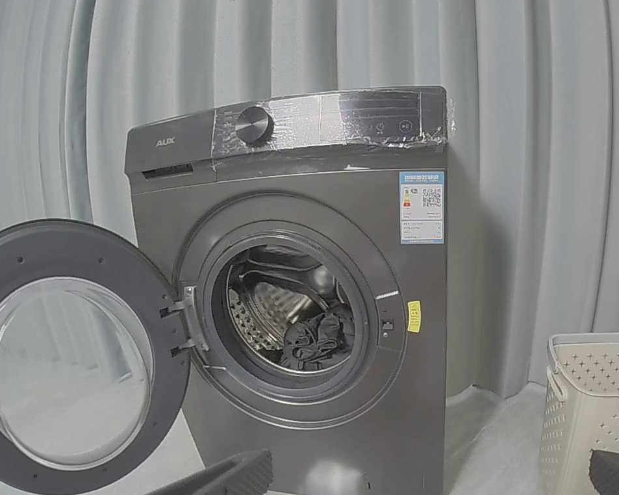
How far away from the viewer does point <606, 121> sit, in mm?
Point <606, 121> sits about 647 millimetres away.
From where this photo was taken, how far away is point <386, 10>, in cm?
It's roughly 84 centimetres from the lens.
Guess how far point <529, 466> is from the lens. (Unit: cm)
Roughly 61 centimetres from the viewpoint.
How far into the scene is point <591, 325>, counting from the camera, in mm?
Roughly 756 millimetres.
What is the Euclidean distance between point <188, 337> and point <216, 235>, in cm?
Best guess: 21 centimetres.
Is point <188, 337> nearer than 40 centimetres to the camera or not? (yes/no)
No.
